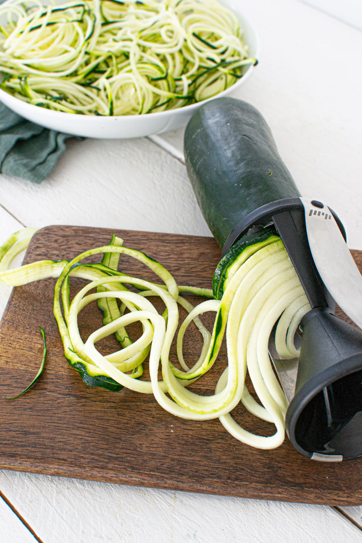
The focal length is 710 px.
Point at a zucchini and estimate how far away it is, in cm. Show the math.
Position in the image: (233, 164)
Edges: (221, 99), (243, 217)
Apparent size = √((243 − 221)² + (217 − 99)²) = 120 px
Actual size ≈ 7.5 cm
Distance from the camera = focal length × actual size / apparent size = 710 × 7.5 / 120 = 44.4 cm
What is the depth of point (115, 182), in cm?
51.8
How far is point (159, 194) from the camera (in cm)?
51.1
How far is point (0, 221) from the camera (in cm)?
48.9
